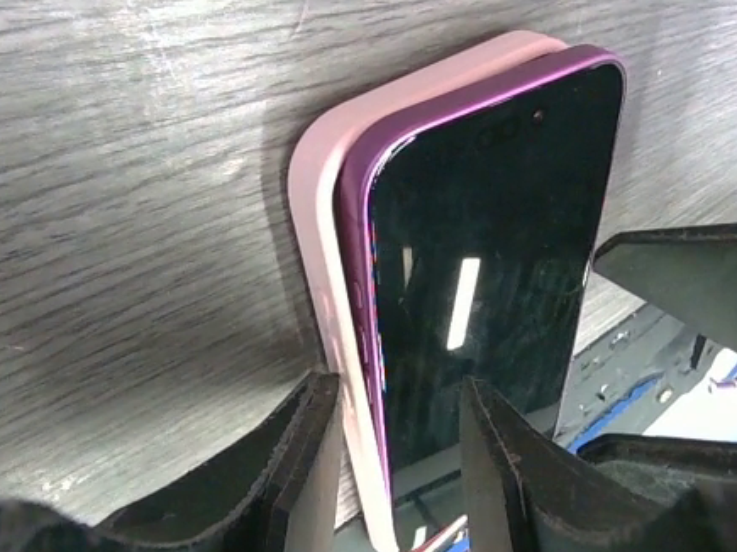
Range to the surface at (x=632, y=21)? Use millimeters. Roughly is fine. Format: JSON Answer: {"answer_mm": 180}
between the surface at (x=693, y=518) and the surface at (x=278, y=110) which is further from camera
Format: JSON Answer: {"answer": "surface at (x=278, y=110)"}
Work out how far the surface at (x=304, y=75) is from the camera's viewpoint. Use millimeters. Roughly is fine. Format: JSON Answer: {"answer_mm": 118}
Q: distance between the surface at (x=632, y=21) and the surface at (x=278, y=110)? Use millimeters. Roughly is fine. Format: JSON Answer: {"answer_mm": 115}
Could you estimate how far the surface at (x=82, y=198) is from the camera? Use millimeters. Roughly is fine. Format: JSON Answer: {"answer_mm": 102}
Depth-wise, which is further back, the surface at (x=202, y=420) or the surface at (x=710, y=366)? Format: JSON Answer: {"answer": "surface at (x=710, y=366)"}
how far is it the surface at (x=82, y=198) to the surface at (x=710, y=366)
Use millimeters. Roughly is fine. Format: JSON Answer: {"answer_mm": 399}
